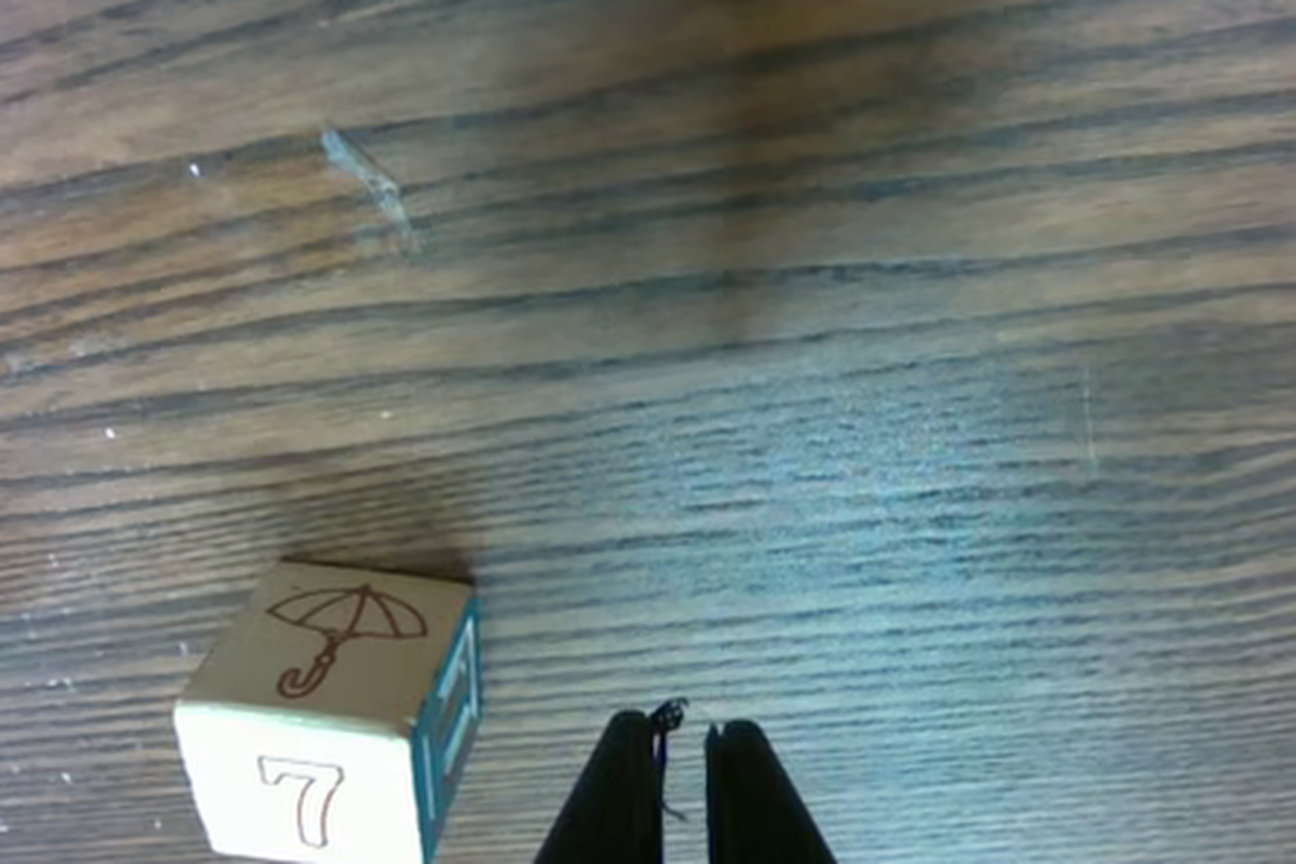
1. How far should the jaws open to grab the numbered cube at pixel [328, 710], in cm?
4.1cm
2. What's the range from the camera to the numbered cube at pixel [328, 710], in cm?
11.8cm
